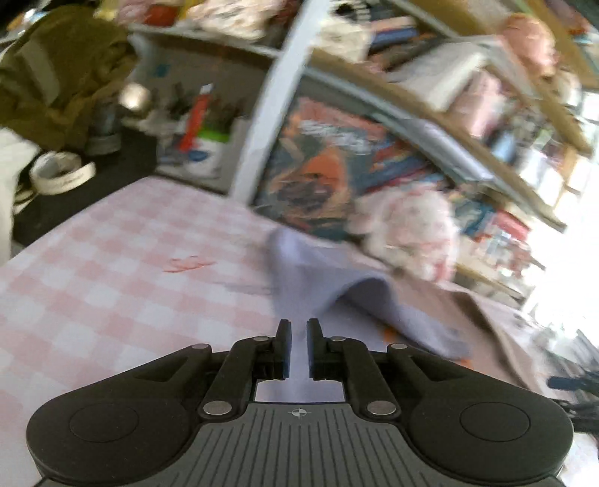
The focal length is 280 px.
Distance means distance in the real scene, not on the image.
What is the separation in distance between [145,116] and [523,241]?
1.088 metres

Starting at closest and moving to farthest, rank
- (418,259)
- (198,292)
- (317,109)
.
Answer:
1. (198,292)
2. (317,109)
3. (418,259)

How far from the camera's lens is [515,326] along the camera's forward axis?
0.551m

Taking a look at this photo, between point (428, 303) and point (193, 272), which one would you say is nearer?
point (193, 272)

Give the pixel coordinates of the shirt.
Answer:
(337, 300)

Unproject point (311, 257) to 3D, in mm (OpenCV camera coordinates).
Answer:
(15, -1, 379)

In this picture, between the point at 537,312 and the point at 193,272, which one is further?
the point at 537,312

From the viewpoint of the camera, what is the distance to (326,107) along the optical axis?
0.451 m

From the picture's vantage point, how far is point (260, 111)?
1.432ft

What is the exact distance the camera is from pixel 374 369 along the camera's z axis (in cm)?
7.7

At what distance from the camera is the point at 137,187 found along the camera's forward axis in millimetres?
395

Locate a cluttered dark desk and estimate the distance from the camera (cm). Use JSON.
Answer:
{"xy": [112, 161], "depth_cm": 33.5}

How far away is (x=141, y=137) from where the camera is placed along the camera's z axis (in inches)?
16.90

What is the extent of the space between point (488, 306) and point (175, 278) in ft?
2.281

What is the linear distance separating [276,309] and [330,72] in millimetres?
504

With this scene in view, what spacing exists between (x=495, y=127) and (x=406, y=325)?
0.550m

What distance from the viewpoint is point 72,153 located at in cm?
28.2

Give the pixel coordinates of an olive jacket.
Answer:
(56, 75)

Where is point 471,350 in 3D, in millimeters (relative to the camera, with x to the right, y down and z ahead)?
(256, 138, 345)

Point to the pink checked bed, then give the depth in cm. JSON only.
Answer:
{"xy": [112, 270], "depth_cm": 22.2}

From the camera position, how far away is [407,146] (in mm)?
566
